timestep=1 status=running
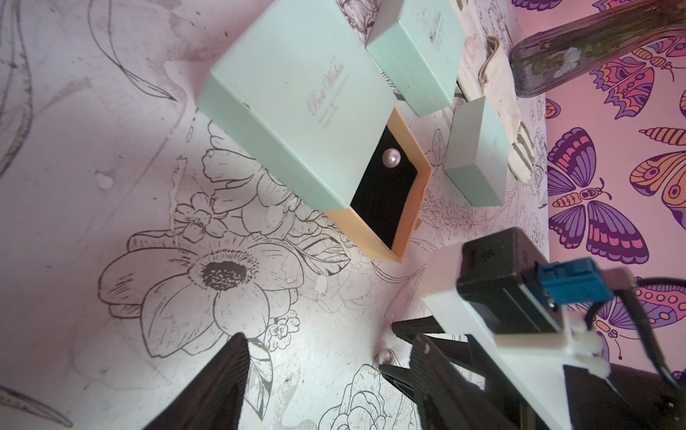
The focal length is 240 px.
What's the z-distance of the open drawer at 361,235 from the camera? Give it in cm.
about 16.8cm

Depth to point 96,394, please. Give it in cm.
about 10.1cm

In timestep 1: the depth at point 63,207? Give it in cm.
about 9.7cm

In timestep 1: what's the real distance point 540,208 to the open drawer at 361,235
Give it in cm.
about 61.4cm

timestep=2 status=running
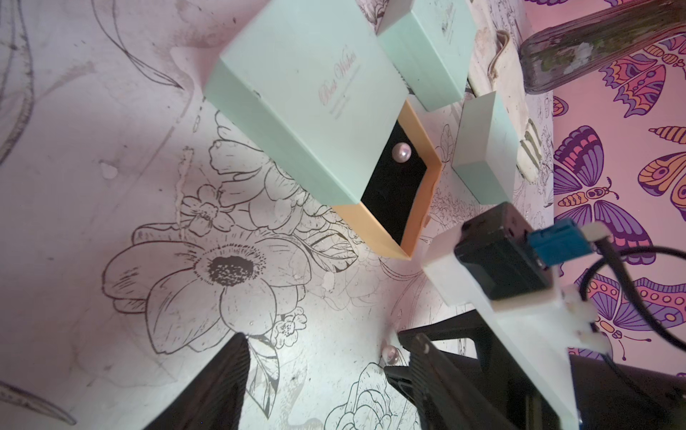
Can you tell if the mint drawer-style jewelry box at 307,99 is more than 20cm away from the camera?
no

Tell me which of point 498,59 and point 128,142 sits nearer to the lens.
point 128,142

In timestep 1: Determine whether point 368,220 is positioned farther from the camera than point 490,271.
yes

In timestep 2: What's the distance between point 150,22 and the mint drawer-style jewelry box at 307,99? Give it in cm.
about 7.7cm

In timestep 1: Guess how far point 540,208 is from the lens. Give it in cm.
about 56.3cm

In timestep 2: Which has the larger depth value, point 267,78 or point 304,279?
point 304,279

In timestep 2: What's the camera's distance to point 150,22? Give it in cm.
about 11.0cm

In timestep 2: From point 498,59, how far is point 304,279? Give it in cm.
about 40.1cm

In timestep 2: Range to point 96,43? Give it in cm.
about 9.9cm

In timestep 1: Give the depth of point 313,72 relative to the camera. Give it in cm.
about 13.1cm

